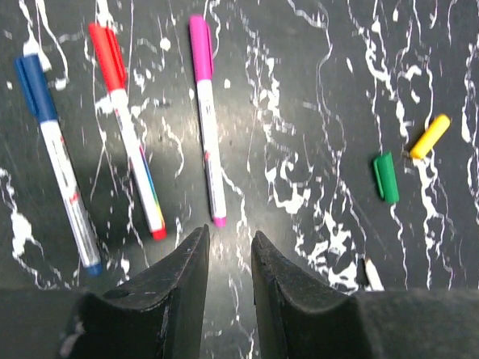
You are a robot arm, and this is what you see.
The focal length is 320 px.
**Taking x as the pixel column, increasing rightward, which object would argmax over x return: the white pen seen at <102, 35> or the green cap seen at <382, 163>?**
the green cap

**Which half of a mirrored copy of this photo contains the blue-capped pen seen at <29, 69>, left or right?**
right

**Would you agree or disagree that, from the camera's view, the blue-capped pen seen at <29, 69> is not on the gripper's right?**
agree

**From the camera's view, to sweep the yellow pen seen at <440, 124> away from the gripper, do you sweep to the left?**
no

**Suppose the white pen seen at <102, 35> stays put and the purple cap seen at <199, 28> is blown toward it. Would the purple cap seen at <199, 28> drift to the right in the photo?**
no

